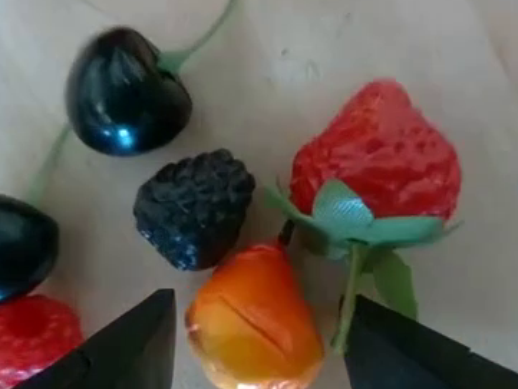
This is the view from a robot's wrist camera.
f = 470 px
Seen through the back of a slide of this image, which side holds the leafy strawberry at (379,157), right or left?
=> left
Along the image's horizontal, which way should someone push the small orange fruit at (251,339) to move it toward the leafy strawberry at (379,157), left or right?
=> right
